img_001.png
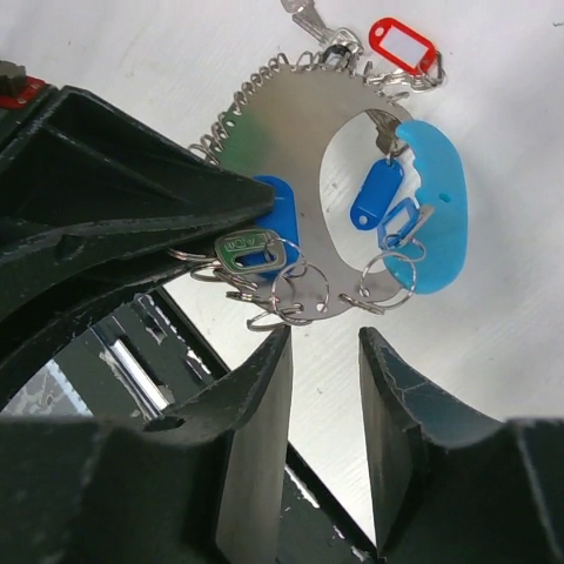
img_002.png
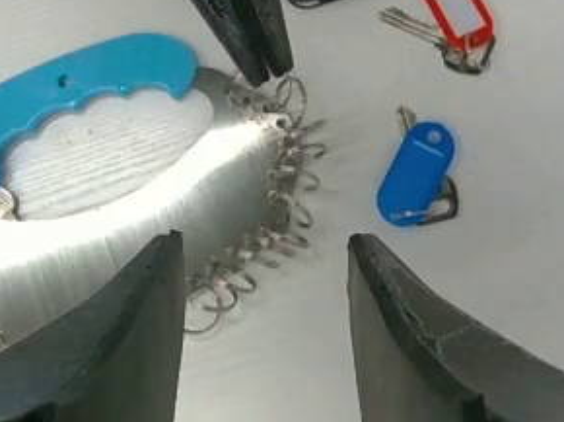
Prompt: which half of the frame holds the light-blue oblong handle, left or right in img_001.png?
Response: right

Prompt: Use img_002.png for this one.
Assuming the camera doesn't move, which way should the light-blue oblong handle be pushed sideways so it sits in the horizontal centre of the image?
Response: right

